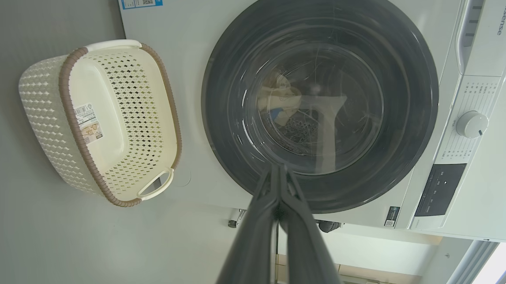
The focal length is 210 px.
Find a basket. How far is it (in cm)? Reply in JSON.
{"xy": [43, 104], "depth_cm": 27.9}
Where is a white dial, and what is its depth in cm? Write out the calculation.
Pixel: (471, 123)
Edges: (459, 118), (484, 131)
Apparent size = √((484 - 459)² + (131 - 118)²) = 28 px
Physical size ≈ 5.5 cm
Depth = focal length · physical size / apparent size = 210 · 5.5 / 28 = 41.2 cm
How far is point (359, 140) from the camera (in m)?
0.47
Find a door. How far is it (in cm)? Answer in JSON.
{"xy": [405, 117], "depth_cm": 41.1}
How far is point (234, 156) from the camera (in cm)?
50.1
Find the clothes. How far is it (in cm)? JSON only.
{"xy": [277, 95], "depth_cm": 55.1}
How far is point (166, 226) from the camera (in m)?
0.72
